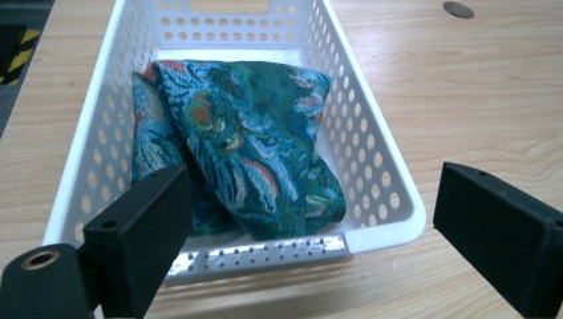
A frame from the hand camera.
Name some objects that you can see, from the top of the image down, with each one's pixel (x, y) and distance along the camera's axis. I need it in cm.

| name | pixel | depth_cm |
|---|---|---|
| teal patterned cloth | [250, 129] | 15.0 |
| white plastic basket | [385, 208] | 16.9 |

